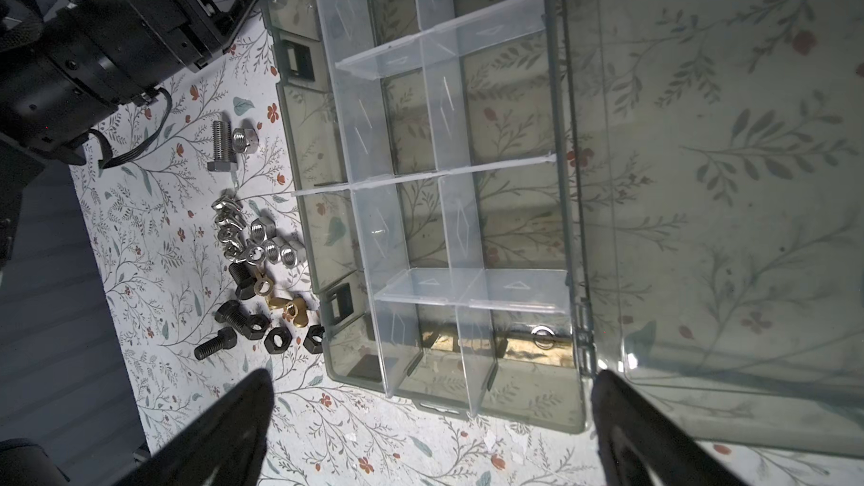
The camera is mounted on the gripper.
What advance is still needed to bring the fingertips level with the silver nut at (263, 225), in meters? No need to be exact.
0.23
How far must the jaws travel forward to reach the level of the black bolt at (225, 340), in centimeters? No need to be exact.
22
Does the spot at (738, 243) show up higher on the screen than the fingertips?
yes
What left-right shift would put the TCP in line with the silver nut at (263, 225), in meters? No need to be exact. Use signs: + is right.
-0.17
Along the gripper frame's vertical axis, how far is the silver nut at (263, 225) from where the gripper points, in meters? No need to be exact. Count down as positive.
0.08
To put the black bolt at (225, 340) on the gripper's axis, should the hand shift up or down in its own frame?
down
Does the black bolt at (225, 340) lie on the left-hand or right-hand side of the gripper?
left
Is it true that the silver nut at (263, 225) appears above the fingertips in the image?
yes
